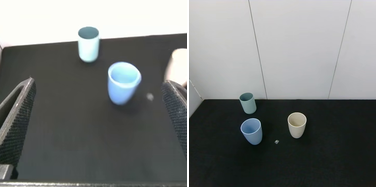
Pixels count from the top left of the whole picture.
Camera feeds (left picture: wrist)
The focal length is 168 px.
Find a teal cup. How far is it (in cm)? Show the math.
Location: (88, 44)
Endpoints: (88, 26), (88, 62)
Span in pixels = 62 - 26 = 36 px
Physical span ~ 11.5 cm
Distance from the camera = focal length * physical span / span in pixels = 168 * 11.5 / 36 = 53.7 cm
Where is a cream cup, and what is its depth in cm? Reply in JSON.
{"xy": [186, 65], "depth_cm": 42.7}
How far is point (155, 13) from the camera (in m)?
0.619
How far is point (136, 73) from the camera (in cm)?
41.5
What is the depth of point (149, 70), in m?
0.552
